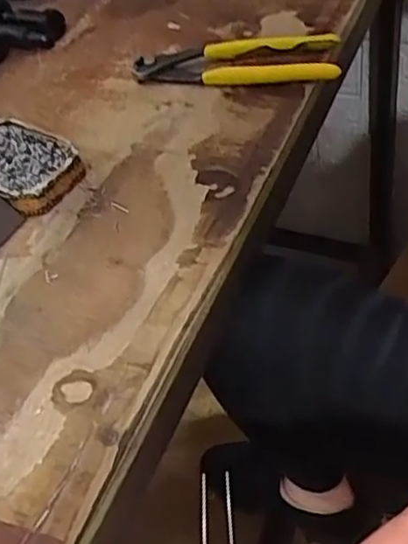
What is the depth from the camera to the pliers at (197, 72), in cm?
51.6
